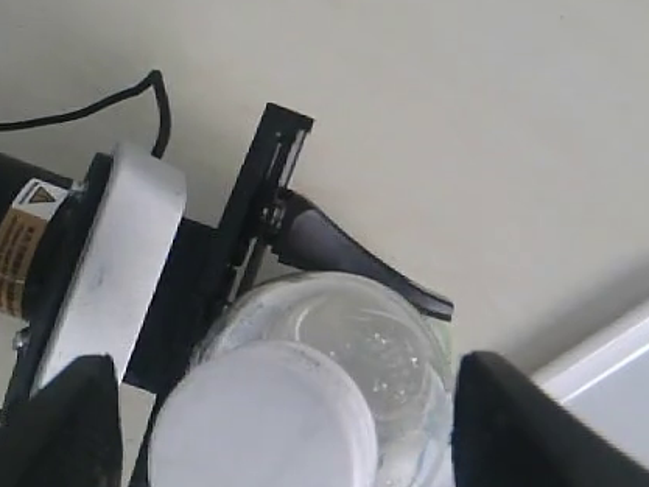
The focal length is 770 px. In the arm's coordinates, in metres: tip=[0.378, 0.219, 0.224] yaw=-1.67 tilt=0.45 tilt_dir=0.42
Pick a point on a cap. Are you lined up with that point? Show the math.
Cap: at (260, 461)
Spot straight below the gripper: (304, 396)
Gap right in the image ≈ -0.007 m
Gap up in the image ≈ -0.012 m
Image right, in the arm's axes = (cos(yaw), sin(yaw)) = (cos(-1.67), sin(-1.67)) = (-0.099, -0.995)
Image up, in the arm's axes = (-sin(yaw), cos(yaw)) = (0.995, -0.099)
Move = gap right × image right + gap up × image up = -0.007 × (-0.099, -0.995) + (-0.012) × (0.995, -0.099) = (-0.011, 0.008) m
New position = tip + move = (0.378, 0.219) + (-0.011, 0.008) = (0.367, 0.227) m
Distance to move = √((-0.011)² + 0.008²) = 0.014 m
Lined up (within 0.02 m)? 0.014 < 0.02, so yes
